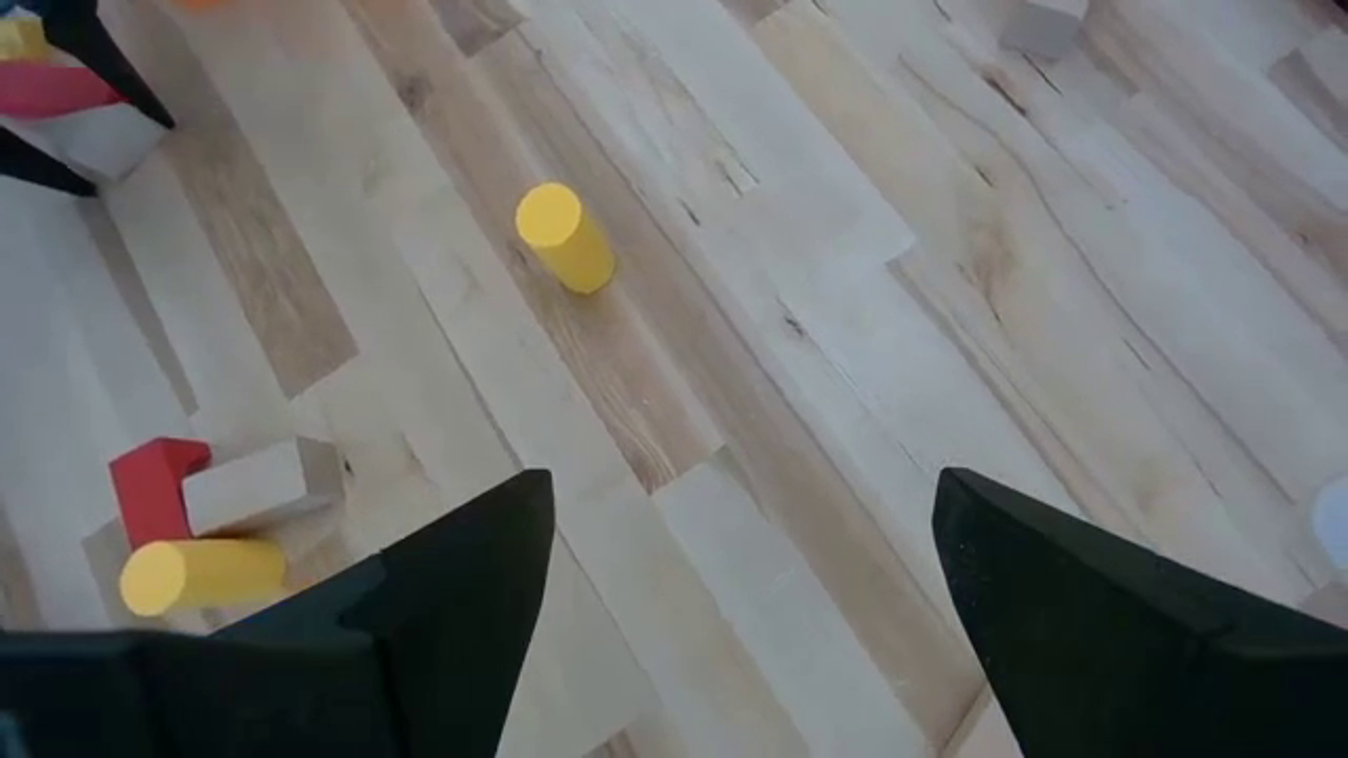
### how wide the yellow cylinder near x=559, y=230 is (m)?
Best guess: 0.027 m.

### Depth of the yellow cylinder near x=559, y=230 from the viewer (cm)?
It's 28.7 cm away.

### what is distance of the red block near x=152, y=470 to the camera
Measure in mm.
The red block near x=152, y=470 sits about 321 mm away.

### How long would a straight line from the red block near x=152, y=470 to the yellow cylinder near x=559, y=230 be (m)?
The distance is about 0.229 m.

